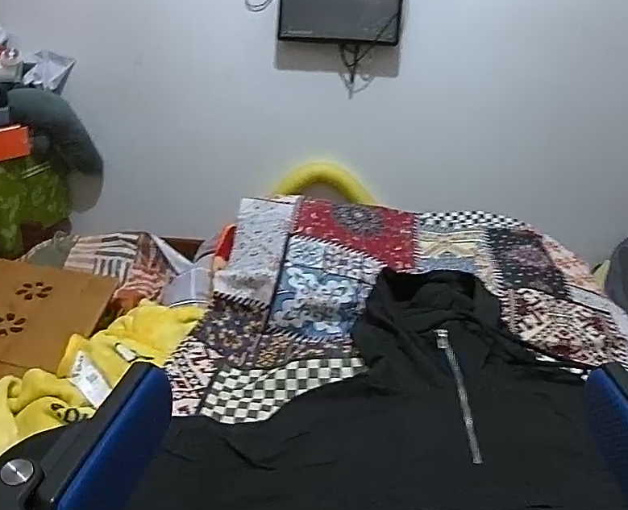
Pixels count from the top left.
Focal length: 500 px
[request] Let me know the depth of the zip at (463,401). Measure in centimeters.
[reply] Seen from the camera, the zip at (463,401) lies at a depth of 51.9 cm.
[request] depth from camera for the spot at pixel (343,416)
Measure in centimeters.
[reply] The distance between the lens and the spot at pixel (343,416) is 52.7 cm.
